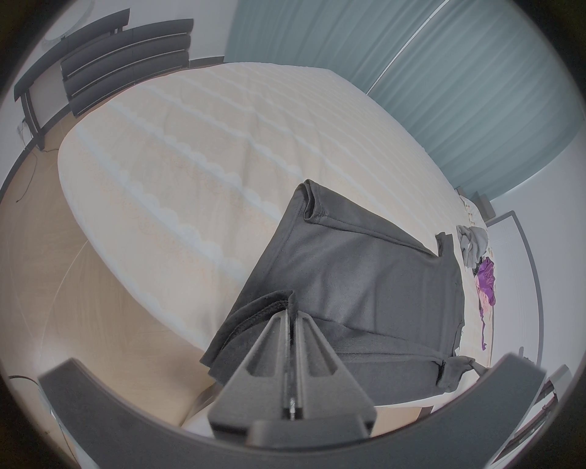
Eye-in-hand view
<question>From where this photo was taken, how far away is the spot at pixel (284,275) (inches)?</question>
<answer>About 6.1 inches.</answer>
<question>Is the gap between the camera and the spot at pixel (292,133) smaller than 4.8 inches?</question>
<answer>no</answer>
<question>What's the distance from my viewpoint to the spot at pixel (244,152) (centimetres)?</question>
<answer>Approximately 19.4 centimetres.</answer>
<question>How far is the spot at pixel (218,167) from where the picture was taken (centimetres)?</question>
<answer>17.1 centimetres from the camera.</answer>
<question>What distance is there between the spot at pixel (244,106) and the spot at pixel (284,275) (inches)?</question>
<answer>Around 12.0 inches, point to point.</answer>
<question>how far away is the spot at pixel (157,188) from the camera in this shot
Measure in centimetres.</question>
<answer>It's roughly 13.4 centimetres from the lens.</answer>
